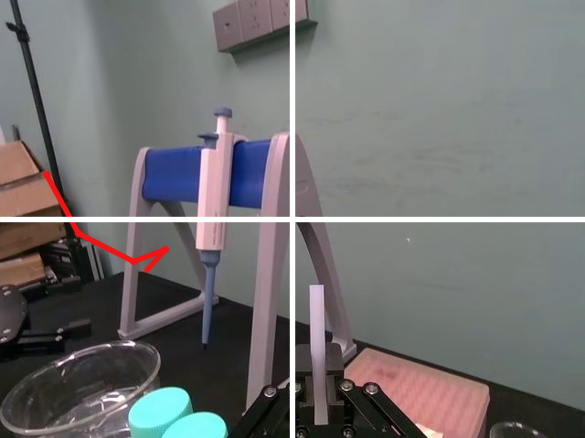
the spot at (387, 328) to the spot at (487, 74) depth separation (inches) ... 8.8
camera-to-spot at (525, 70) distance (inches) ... 20.3
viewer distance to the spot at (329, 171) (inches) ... 29.9
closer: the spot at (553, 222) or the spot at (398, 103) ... spot at (553, 222)
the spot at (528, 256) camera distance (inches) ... 22.4
